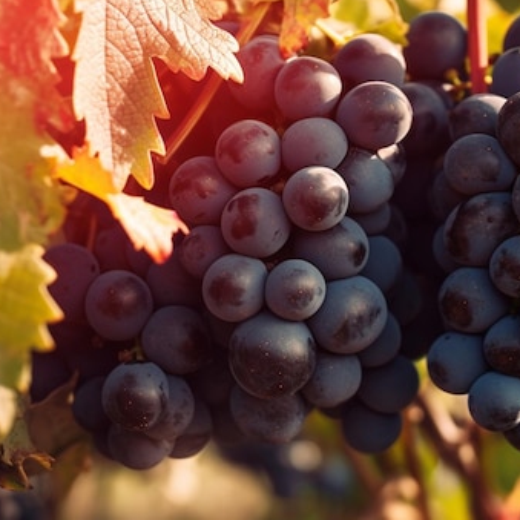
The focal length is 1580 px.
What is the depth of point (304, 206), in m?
0.308
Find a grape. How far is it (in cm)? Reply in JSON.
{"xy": [272, 355], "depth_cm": 30.7}
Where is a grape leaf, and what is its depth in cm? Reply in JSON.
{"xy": [121, 206], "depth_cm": 29.7}
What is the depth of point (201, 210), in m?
0.315
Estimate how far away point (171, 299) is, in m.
0.323
